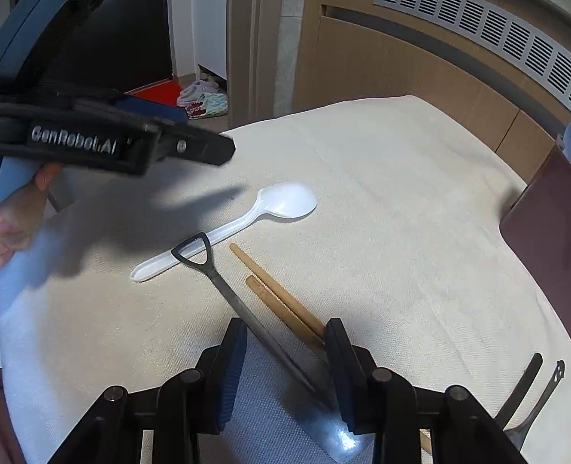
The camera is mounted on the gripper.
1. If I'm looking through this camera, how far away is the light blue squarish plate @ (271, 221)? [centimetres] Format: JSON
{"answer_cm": null}
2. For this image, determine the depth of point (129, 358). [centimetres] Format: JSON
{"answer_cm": 11}
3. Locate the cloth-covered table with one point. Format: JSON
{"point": [395, 188]}
